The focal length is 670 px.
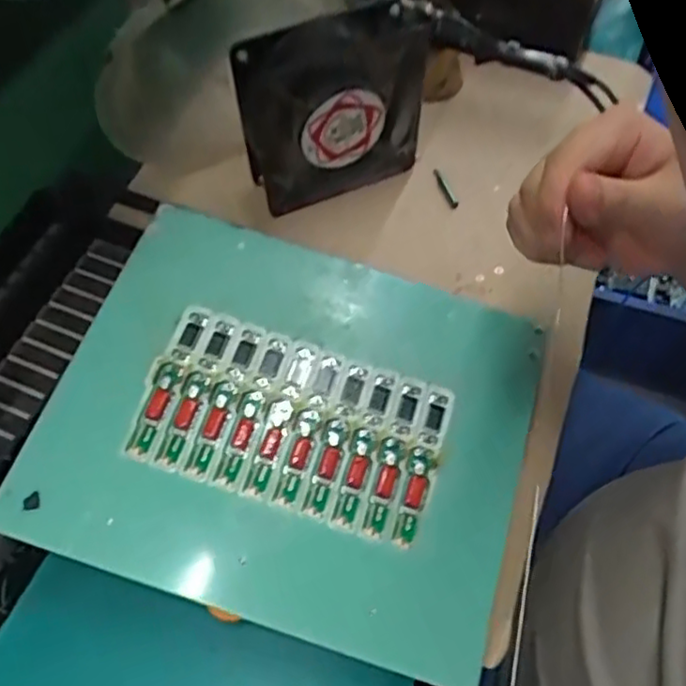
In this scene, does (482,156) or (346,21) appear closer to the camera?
(346,21)

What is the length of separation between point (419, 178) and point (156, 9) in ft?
0.73

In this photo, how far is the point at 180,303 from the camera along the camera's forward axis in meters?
0.39

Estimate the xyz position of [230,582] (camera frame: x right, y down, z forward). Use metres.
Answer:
(-0.056, 0.120, 0.335)

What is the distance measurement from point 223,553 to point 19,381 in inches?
7.40

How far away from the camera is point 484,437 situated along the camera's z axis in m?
0.38

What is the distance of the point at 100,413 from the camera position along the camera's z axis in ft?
1.20

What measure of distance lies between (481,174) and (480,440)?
226mm

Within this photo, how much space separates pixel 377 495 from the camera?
363 mm

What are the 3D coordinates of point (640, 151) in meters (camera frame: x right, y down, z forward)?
(0.147, -0.094, 0.331)

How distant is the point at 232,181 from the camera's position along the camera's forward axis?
1.690 ft

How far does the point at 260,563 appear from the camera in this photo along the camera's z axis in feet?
1.12

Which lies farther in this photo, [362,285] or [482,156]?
[482,156]

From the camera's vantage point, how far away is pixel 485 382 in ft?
1.30

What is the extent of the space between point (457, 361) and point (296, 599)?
0.534 ft

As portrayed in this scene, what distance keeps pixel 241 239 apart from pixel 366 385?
0.396 feet

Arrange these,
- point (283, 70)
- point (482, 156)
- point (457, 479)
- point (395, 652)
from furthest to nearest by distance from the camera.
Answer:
point (482, 156), point (283, 70), point (457, 479), point (395, 652)

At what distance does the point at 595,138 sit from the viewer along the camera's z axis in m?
0.32

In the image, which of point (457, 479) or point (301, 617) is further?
point (457, 479)

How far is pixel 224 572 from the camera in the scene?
0.34 m

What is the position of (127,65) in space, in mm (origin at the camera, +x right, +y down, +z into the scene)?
(-119, -154, 375)

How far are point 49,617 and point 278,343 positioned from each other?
18.9 cm

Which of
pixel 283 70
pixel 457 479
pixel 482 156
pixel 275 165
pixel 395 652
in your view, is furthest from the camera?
pixel 482 156
